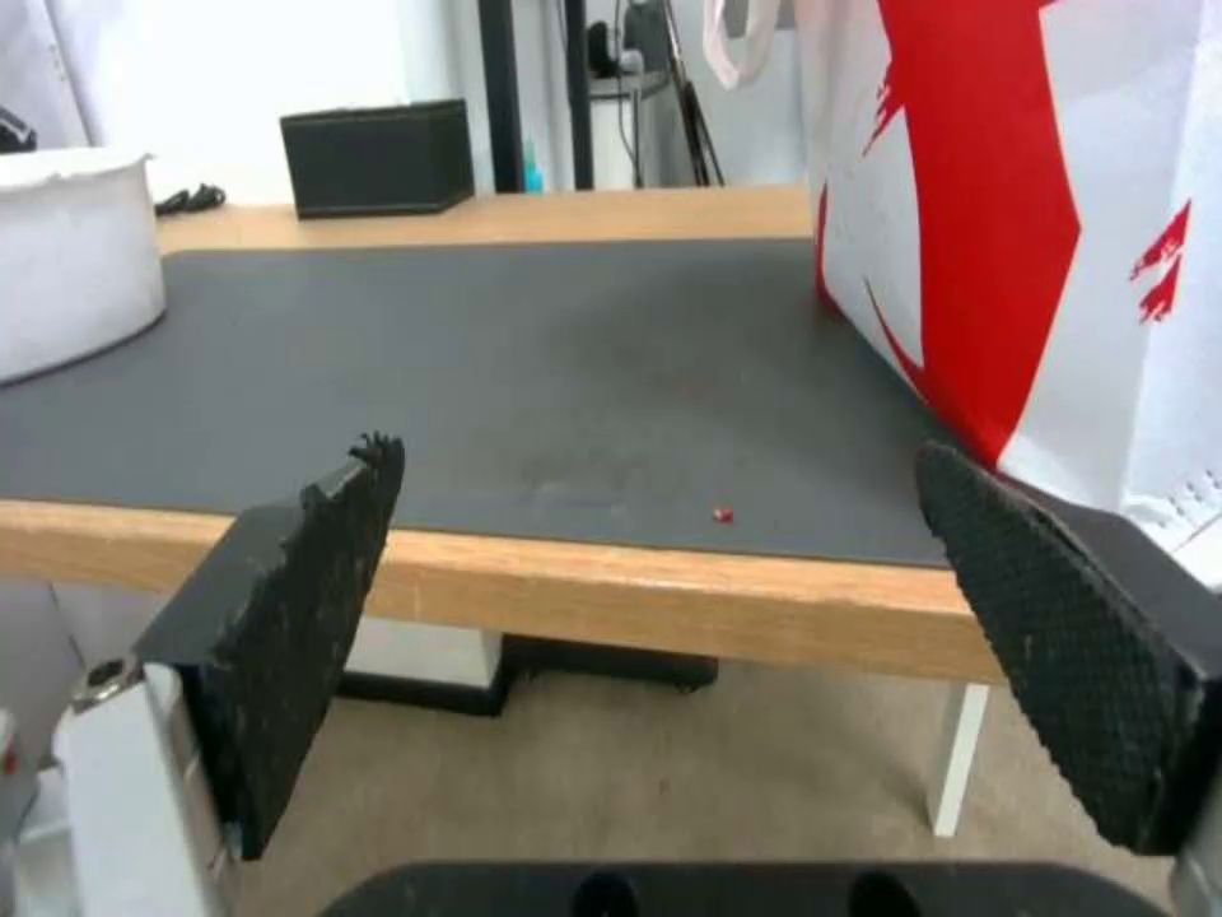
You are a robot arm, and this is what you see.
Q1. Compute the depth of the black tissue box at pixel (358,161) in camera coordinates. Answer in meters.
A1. 0.774 m.

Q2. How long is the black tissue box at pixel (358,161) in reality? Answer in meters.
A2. 0.226 m.

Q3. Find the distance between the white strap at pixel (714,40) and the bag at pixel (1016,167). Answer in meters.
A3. 0.135 m.

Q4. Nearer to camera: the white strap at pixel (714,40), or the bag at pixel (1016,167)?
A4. The bag.

